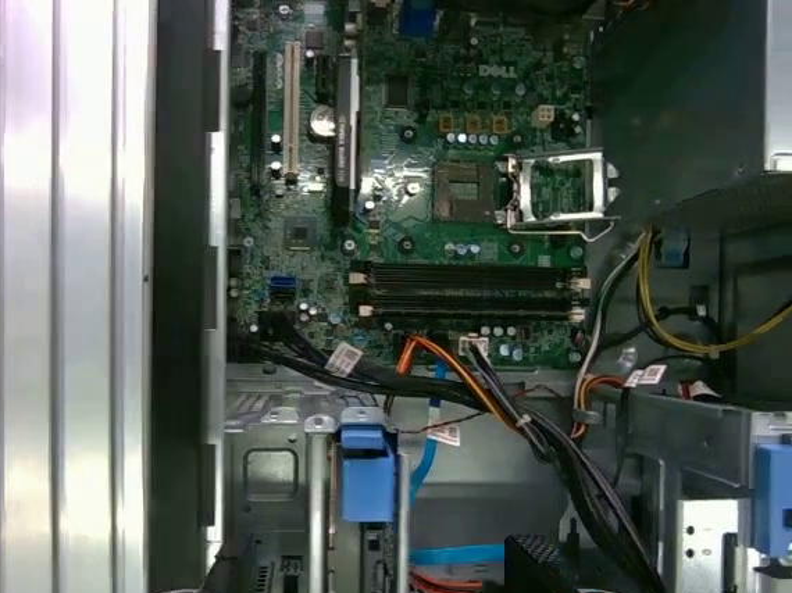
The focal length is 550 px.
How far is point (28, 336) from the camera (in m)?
0.371
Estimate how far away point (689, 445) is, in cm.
27.3
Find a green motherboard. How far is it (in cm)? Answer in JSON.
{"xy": [378, 260], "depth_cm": 36.9}
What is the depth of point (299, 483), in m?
0.378
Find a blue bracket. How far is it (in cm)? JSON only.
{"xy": [773, 458], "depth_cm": 22.8}
